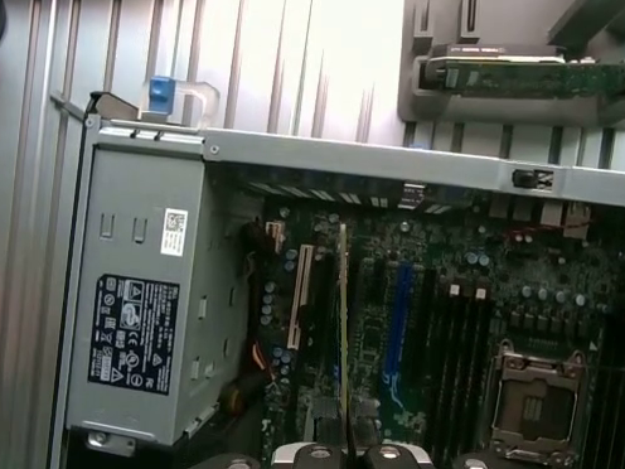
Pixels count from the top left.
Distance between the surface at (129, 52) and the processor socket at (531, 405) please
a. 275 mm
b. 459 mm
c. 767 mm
b.
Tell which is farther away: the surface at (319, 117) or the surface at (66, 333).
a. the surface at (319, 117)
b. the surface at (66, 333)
a.
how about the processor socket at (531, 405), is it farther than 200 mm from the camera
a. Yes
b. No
a.
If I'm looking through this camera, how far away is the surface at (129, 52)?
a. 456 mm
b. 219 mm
a.
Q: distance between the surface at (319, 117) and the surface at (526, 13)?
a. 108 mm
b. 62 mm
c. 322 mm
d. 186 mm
d.
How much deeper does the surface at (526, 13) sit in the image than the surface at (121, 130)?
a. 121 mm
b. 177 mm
a.
